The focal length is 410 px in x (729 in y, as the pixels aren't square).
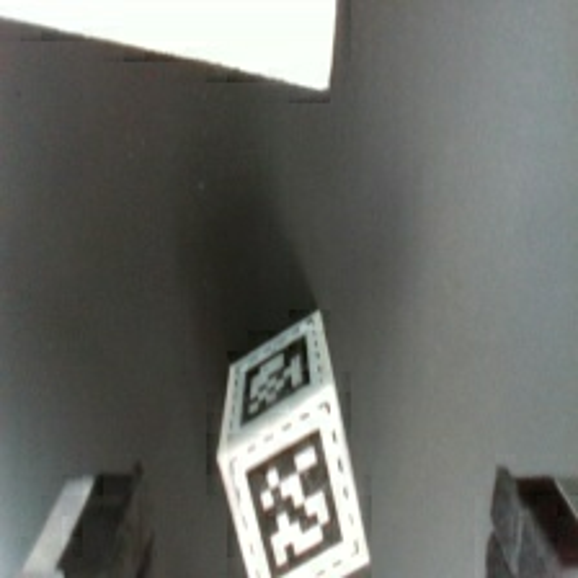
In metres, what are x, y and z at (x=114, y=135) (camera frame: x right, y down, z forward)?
(-0.051, -0.024, 0.117)

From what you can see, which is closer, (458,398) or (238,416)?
(238,416)

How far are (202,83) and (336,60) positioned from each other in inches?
1.50

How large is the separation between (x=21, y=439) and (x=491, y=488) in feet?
0.508

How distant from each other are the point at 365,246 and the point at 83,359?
0.089 m

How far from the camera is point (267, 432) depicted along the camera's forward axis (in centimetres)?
10.0

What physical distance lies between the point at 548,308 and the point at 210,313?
10.7cm

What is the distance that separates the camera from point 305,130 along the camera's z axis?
11.8 cm

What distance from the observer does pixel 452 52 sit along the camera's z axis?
0.117 metres

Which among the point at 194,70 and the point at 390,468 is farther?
the point at 390,468

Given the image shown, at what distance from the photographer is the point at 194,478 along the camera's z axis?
0.135 meters

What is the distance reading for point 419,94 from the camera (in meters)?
0.118

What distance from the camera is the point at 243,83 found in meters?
0.116

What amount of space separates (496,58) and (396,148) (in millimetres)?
31

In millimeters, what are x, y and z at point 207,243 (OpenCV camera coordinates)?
(-26, -7, 123)

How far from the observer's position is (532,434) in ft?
0.449

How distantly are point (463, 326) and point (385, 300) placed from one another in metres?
0.026

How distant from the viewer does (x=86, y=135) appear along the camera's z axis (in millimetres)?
116

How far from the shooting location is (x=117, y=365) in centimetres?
12.7

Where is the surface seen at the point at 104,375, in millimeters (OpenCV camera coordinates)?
(-59, 16, 128)
